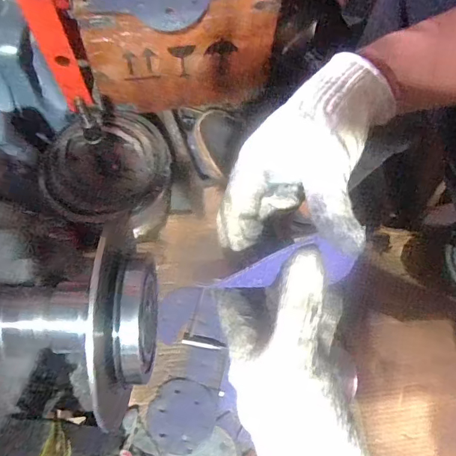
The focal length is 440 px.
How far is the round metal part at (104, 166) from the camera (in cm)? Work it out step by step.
Endpoints: (40, 166), (171, 167)
Real size ≈ 21.8 cm
Apparent size = √((171 - 40)² + (167 - 166)²) = 131 px
Depth = focal length · real size / apparent size = 440 · 21.8 / 131 = 73.2 cm
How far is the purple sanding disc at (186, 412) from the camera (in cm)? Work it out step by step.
Endpoints: (181, 378), (181, 455)
Real size ≈ 13.7 cm
Apparent size = 455 - 378 = 77 px
Depth = focal length · real size / apparent size = 440 · 13.7 / 77 = 78.3 cm
